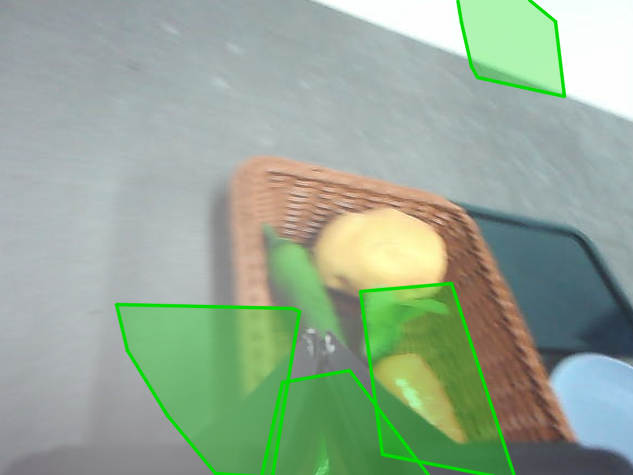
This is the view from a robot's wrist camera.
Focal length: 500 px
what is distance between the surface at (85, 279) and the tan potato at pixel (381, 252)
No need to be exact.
176 millimeters.

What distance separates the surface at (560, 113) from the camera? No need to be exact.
820 millimeters.

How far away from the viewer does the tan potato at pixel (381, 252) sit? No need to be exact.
309 millimeters.

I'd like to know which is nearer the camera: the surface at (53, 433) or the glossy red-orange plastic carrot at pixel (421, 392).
The surface at (53, 433).

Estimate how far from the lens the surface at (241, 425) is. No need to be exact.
84 millimeters.

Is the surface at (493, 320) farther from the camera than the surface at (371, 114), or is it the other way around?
The surface at (371, 114).

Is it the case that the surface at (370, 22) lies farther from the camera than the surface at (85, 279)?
Yes.

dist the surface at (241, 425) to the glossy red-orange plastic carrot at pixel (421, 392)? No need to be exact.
214 millimeters.

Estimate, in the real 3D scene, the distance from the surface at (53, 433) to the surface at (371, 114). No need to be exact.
438 millimeters.

